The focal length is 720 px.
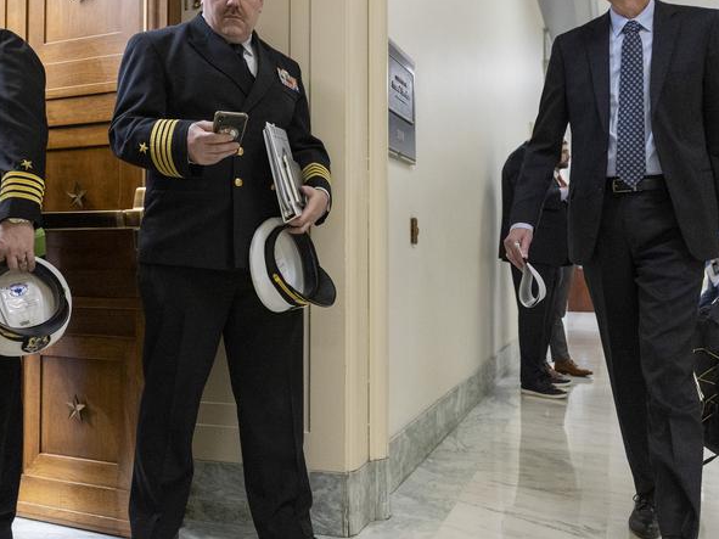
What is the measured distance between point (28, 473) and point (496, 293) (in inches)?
122

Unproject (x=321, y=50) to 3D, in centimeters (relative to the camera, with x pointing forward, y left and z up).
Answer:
(207, 11, 63)

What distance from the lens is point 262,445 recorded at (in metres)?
1.88

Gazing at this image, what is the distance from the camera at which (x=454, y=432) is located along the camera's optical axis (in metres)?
3.28

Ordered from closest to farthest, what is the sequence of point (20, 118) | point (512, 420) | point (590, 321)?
1. point (20, 118)
2. point (512, 420)
3. point (590, 321)

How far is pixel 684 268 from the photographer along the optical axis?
1.85 meters

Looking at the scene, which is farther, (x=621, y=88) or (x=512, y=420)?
(x=512, y=420)

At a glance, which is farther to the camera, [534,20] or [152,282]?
[534,20]

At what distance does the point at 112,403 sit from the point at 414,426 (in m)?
1.11

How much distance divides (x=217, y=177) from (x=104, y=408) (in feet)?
2.65

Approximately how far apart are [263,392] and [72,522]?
2.48ft

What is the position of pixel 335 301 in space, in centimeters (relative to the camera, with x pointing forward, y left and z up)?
(198, 7, -9)

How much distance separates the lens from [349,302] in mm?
2085

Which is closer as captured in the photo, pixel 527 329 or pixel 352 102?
pixel 352 102

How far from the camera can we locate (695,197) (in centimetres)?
182

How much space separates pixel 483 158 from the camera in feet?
13.8

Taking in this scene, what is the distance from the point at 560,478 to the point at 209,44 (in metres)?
1.92

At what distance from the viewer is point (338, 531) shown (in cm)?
208

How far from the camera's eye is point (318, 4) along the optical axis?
2.06 meters

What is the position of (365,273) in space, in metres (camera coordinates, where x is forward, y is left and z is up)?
(2.15, -0.02, -0.01)

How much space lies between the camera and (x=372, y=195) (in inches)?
84.8

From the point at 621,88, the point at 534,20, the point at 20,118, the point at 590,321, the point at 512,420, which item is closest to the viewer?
the point at 20,118

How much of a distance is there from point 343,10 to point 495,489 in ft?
5.40
